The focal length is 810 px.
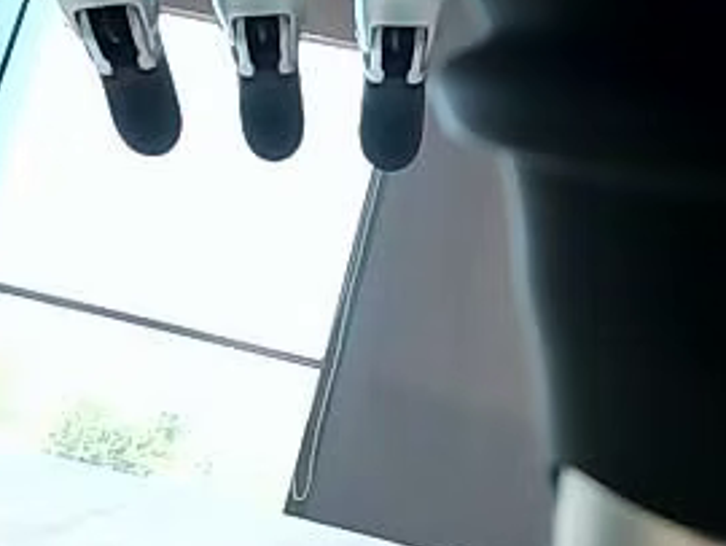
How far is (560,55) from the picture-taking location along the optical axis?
6.0 centimetres

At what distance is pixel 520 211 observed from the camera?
0.07 meters

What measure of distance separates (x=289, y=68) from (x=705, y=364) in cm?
14.2

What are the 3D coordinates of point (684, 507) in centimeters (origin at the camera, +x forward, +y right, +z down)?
(6.6, 2.4, 1.8)

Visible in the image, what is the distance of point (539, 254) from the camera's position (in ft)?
0.22

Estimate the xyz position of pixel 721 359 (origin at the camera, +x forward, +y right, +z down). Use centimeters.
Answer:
(6.2, 2.6, 0.6)

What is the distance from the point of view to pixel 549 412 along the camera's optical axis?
70mm

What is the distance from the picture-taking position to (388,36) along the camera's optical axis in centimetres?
17.7

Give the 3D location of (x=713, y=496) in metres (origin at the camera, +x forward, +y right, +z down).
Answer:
(0.065, 0.026, 0.017)

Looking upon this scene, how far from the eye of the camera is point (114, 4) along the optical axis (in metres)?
0.15

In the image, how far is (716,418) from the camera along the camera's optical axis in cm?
6.4

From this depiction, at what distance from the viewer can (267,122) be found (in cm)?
19.6

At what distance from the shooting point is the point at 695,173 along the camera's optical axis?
5.8 cm
